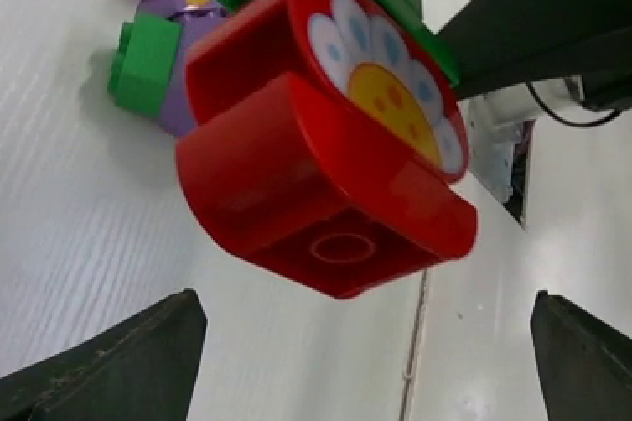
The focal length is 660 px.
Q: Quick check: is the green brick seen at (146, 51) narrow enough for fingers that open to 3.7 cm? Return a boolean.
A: true
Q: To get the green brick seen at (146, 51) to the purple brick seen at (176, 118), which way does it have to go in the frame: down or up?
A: down
